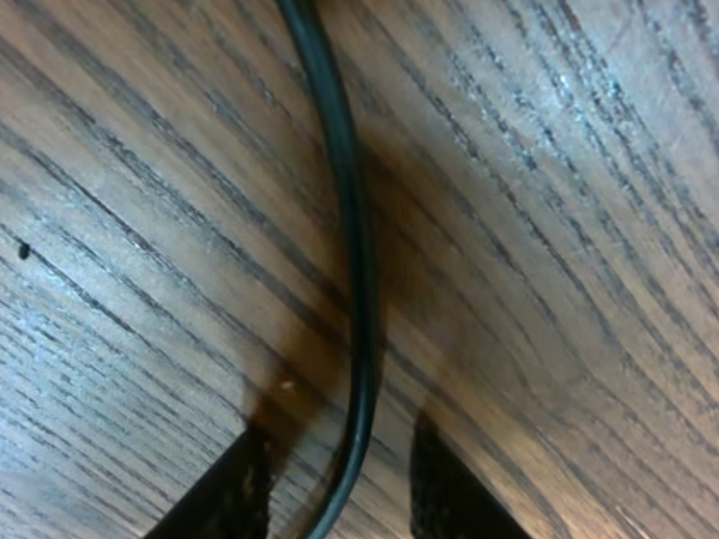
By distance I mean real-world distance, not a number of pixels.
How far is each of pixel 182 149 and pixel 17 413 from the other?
5.7cm

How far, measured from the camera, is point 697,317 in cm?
8.5

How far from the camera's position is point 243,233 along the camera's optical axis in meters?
0.078

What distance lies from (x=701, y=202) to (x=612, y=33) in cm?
2.7

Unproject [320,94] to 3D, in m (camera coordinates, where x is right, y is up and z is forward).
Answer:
(-0.005, 0.022, 0.069)

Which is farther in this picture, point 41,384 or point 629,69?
point 41,384

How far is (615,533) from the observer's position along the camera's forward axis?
0.352 ft

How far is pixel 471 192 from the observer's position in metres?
0.075

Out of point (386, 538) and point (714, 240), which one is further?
point (386, 538)

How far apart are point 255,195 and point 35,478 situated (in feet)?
0.233

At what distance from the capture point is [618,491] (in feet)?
0.335

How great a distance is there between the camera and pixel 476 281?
0.082 metres

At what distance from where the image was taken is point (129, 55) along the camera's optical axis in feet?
0.220

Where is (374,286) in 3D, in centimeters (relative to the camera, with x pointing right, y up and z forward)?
(0.2, -0.2, 8.1)

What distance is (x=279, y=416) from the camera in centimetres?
9.3

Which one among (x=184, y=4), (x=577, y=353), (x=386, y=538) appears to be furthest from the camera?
(x=386, y=538)

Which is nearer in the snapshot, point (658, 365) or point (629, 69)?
point (629, 69)

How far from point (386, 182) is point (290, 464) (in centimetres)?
5.4

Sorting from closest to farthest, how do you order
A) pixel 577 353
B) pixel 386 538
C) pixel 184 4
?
pixel 184 4 < pixel 577 353 < pixel 386 538

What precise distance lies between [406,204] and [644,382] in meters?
0.050

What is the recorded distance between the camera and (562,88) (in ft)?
0.227

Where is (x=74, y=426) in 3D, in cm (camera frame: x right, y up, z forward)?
(-4.9, -2.7, 9.4)
